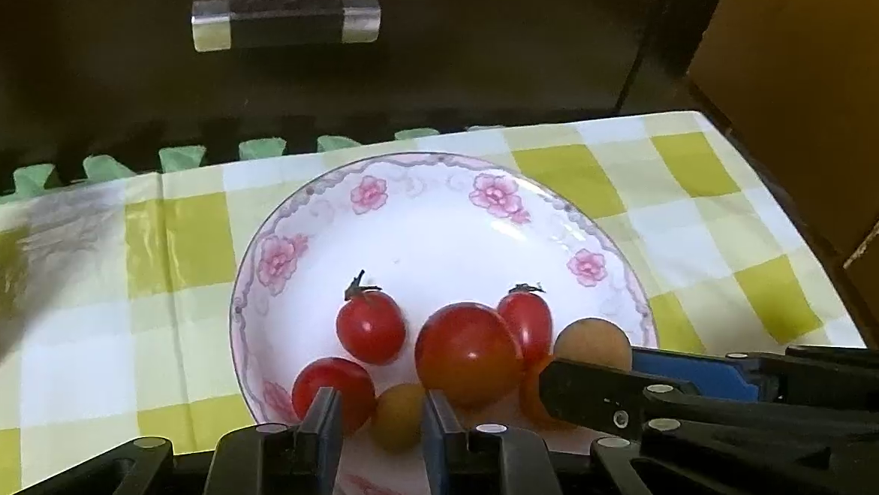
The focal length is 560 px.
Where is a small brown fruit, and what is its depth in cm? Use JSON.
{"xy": [398, 425], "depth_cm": 20.0}
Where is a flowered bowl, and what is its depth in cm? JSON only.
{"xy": [425, 231], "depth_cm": 27.4}
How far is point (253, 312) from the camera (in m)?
0.22
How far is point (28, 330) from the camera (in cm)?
22.2
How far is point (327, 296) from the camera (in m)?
0.25
